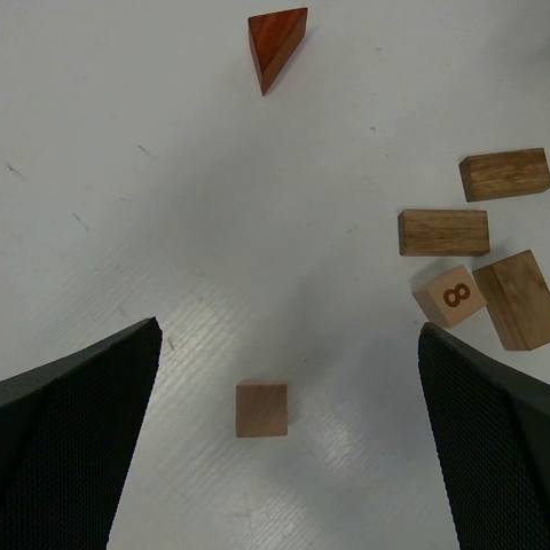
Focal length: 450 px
(1) Would you say the small plain cube near (261,409) sits to the left of the claw? (yes/no)
Solution: yes
(2) Which lateral direction decreases the gripper's distance from the reddish-brown wedge near (276,46)?
Solution: left
(3) Which direction in the image, down or up, should the small plain cube near (261,409) be moved toward the reddish-brown wedge near (276,46)?
Solution: up
(4) Say the robot moves its gripper 10 millimeters forward in the direction it's pointing. Would the fingertips end up past where they'd be level with the small plain cube near (261,409)? (yes/no)
Solution: no
